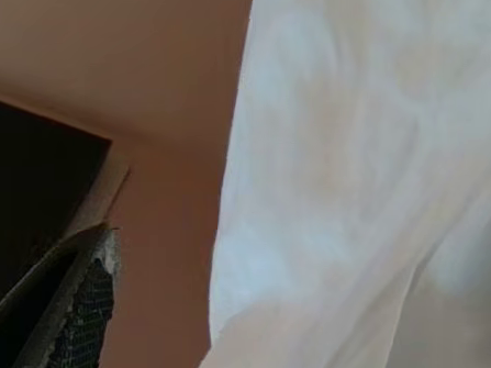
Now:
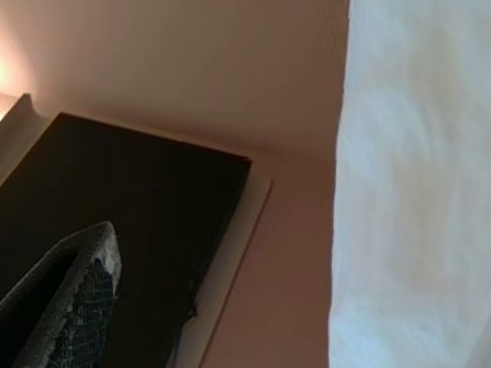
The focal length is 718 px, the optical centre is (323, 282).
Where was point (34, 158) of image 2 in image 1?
out of view
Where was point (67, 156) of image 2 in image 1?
out of view
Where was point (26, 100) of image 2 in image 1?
out of view
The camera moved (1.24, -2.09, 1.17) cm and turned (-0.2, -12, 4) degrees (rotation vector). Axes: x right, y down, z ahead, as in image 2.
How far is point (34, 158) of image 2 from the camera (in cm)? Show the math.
Same point in image 1: out of view, so can't triangulate
Depth by eye ~ 190.9 cm
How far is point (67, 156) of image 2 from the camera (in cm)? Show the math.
Same point in image 1: out of view, so can't triangulate
Depth by eye ~ 194.1 cm
